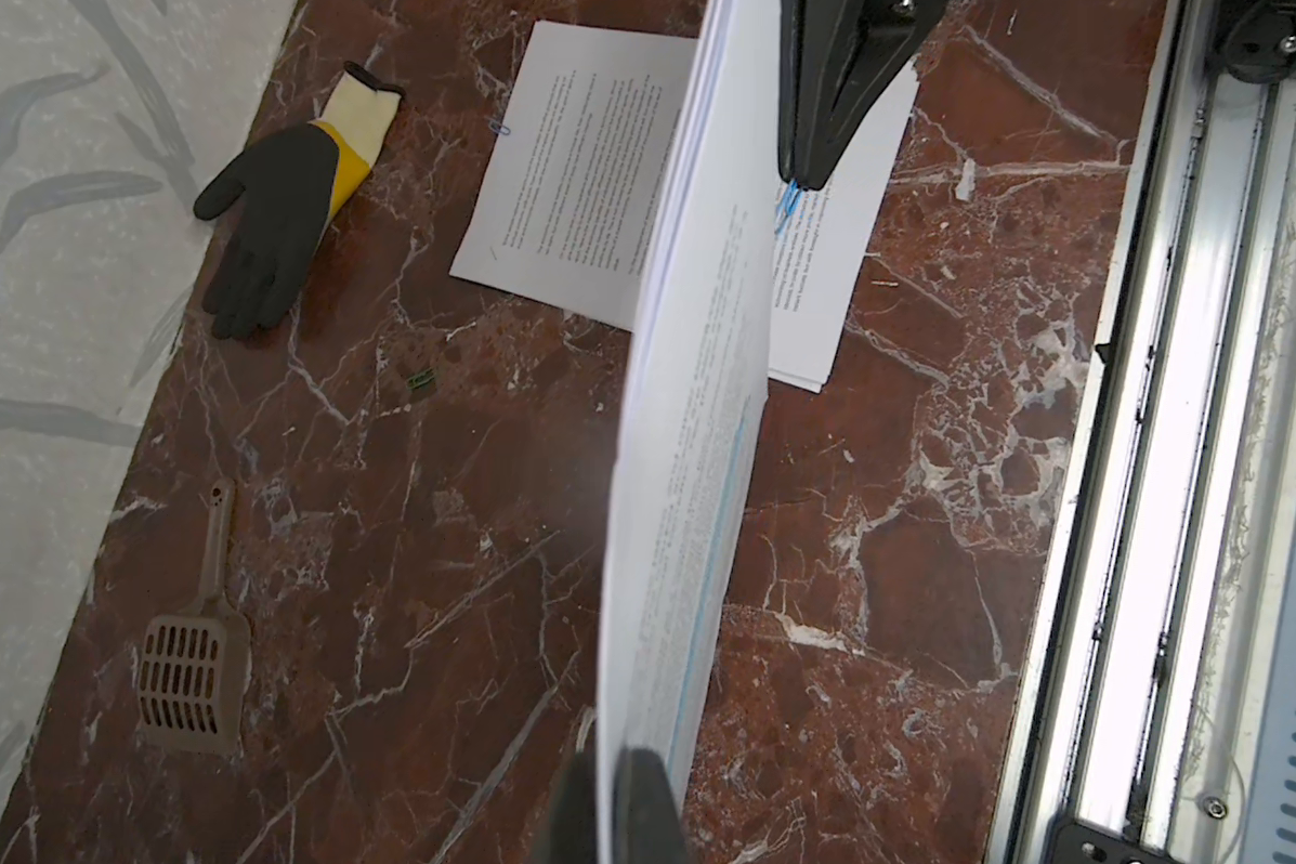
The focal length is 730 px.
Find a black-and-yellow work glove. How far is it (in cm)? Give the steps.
Position in the image: (297, 174)
Opposite edges: (210, 312), (352, 64)
Size in pixels = sqrt((352 - 210)^2 + (312 - 64)^2) = 286 px
Actual size ≈ 23.9 cm
Distance = focal length * actual size / size in pixels = 730 * 23.9 / 286 = 61.0 cm
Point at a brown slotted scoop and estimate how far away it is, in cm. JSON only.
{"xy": [196, 648], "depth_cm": 56.0}
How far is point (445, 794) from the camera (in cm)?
49.7
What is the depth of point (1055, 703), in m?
0.40
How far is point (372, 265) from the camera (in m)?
0.61
